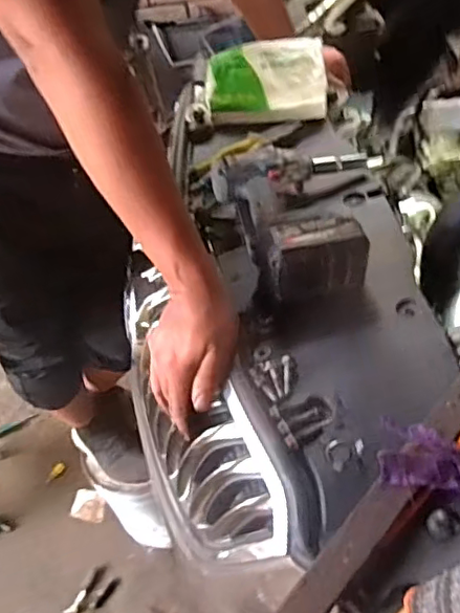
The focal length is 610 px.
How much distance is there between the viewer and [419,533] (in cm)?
49.1

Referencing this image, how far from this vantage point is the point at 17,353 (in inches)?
44.31

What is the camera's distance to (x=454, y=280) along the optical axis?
734mm

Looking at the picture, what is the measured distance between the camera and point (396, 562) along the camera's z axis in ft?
1.593

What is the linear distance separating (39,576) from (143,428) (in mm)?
1110

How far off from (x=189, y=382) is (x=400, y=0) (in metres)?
1.084

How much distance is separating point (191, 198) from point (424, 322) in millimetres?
384

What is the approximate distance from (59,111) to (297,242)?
0.846 feet

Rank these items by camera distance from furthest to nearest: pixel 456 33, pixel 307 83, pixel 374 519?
pixel 456 33 > pixel 307 83 > pixel 374 519

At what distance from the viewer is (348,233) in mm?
655

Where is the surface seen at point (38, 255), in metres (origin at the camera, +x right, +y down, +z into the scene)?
(-0.271, -0.069, 0.921)

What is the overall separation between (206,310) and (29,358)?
625 mm

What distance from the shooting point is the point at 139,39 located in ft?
6.830

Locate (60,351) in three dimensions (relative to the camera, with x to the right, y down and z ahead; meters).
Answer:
(-0.305, 0.088, 1.149)

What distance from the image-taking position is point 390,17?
1348 mm

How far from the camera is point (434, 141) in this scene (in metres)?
1.148

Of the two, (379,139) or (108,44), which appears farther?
(379,139)

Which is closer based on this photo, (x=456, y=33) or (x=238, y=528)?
(x=238, y=528)

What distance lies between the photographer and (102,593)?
1584 millimetres

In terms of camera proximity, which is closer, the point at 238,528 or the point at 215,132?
the point at 238,528

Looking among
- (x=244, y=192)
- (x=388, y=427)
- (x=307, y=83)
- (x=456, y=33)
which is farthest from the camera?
(x=456, y=33)

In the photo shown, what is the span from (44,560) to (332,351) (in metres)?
1.480

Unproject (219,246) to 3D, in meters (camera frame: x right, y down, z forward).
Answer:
(-0.010, -0.074, 0.808)
